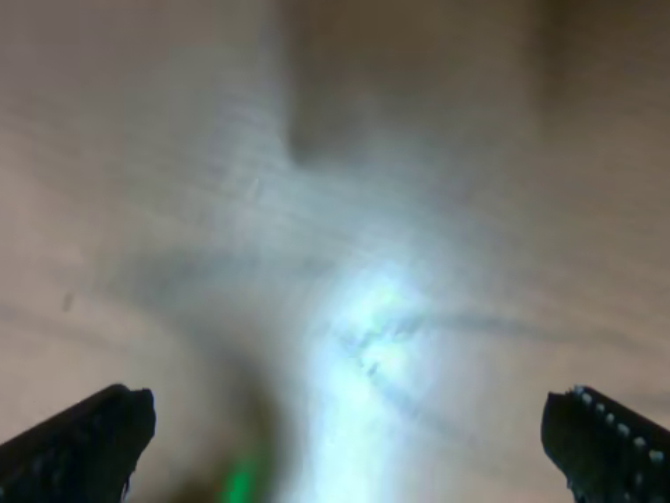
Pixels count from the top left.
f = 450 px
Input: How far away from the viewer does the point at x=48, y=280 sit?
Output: 19.7 centimeters
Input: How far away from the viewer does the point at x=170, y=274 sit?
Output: 18.8 centimeters
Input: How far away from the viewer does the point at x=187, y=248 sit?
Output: 18.1 centimeters
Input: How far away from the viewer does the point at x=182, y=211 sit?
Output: 17.4 centimeters
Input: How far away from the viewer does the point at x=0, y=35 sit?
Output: 15.1 centimeters
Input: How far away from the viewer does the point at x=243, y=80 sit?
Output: 14.9 centimeters
